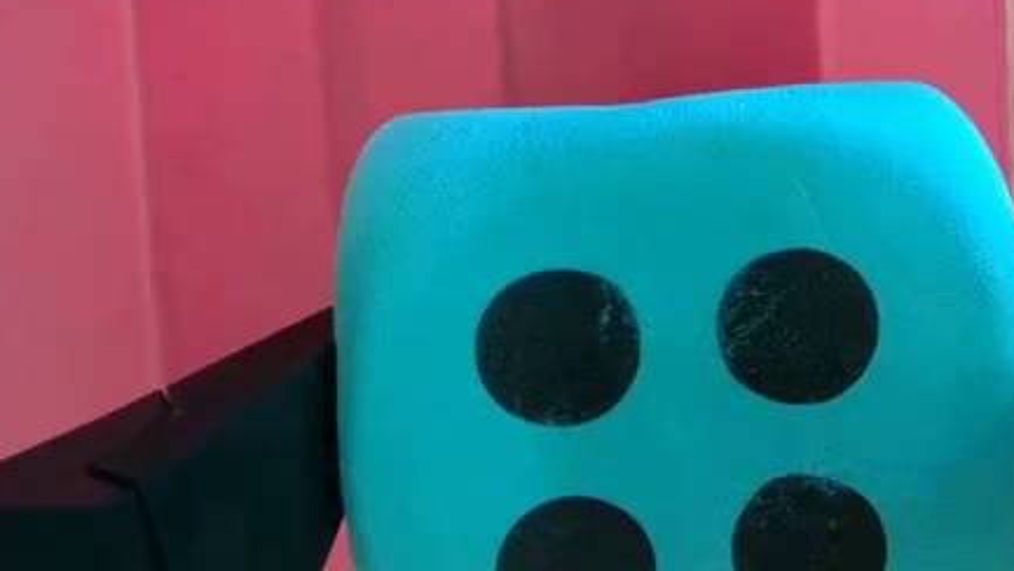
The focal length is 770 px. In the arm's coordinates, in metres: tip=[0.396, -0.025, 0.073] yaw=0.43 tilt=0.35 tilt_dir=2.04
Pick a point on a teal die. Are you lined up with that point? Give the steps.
Teal die: at (677, 347)
Where the gripper would land: (688, 332)
Error right in the picture ≈ -0.004 m
Error up in the picture ≈ 0.004 m
Picture right, in the arm's axes = (cos(yaw), sin(yaw)) = (cos(0.43), sin(0.43)) = (0.909, 0.417)
Picture up, in the arm's axes = (-sin(yaw), cos(yaw)) = (-0.417, 0.909)
Move = error right × picture right + error up × picture up = -0.004 × (0.909, 0.417) + 0.004 × (-0.417, 0.909) = (-0.005, 0.002) m
Target = tip + move = (0.396, -0.025) + (-0.005, 0.002) = (0.391, -0.023) m
Distance to move = √((-0.005)² + 0.002²) = 0.005 m
Lined up (within 0.02 m)? 0.005 < 0.02, so yes
